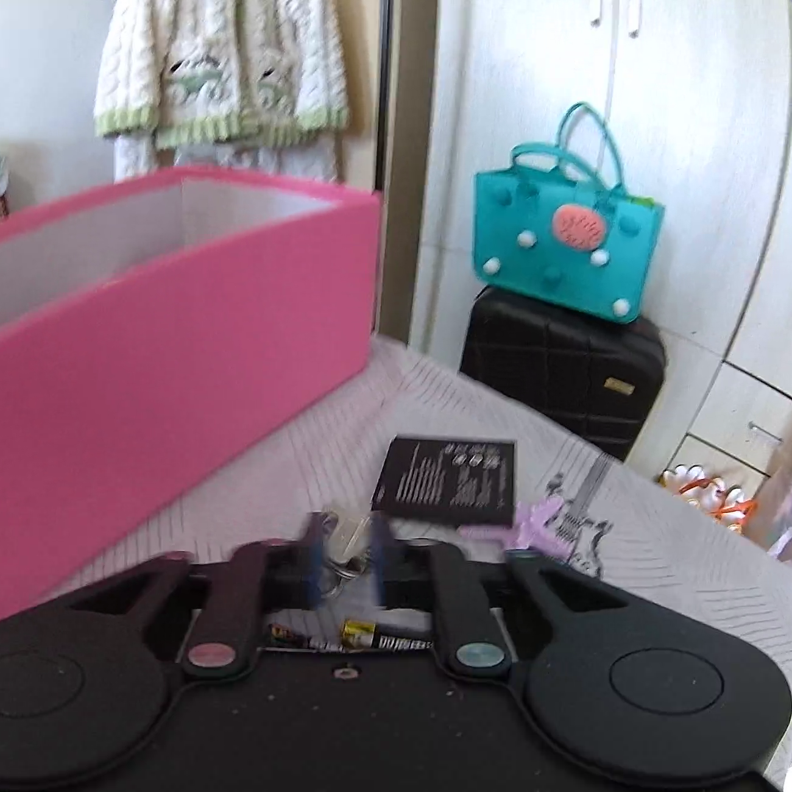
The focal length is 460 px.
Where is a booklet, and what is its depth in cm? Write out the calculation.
Pixel: (448, 482)
Endpoints: (378, 480), (514, 484)
Span in the image = √((514 - 378)² + (484 - 480)²) = 136 px
True span ≈ 6.3 cm
Depth = focal length × true span / span in the image = 460 × 6.3 / 136 = 21.3 cm
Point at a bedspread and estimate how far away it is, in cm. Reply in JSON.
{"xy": [674, 585], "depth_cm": 16.6}
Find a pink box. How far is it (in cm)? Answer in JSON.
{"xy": [137, 390], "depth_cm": 15.7}
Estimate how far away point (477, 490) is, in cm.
19.6
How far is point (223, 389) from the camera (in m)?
0.194
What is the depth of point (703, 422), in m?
0.739
